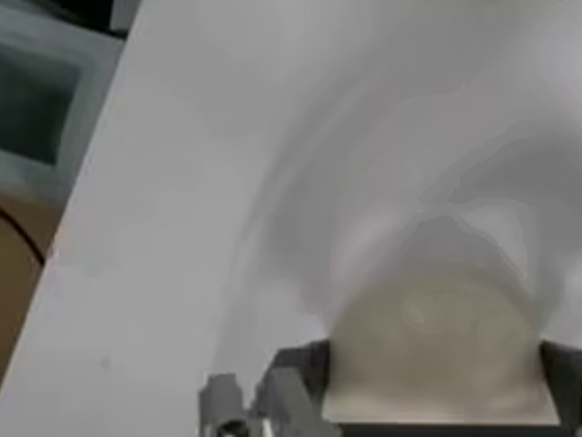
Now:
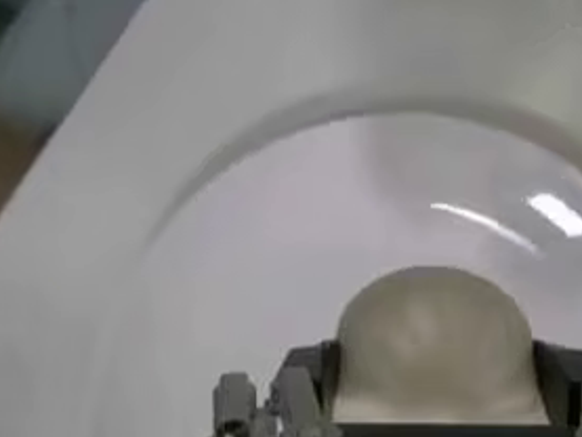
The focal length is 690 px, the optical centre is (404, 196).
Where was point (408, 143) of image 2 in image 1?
[561, 35]
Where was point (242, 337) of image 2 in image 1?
hidden
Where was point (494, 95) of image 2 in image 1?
out of view
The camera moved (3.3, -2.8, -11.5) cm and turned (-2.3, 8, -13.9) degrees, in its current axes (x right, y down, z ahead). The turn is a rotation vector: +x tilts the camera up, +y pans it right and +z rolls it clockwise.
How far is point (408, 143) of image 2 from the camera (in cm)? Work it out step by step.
Match in image 1: (561, 35)
Lens distortion: small
With the camera's turn undone = (561, 35) rotated by (2.3, -8, 13.9) degrees = (501, 41)
Disparity in y = 41 - 143 = -102 px
Pixels from centre = 41 - 196 = -155 px
Depth = (focal length * move down - pixels from centre * move ahead) / disparity = (690 * (-2.8) - (-155) * (-11.5)) / (-102) = (-1932 - 1782.5) / (-102) = -3714.5 / (-102) = 36.4 cm
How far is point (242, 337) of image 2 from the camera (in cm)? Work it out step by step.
Match in image 1: hidden, so can't triangulate
Depth by eye ~ 36.1 cm
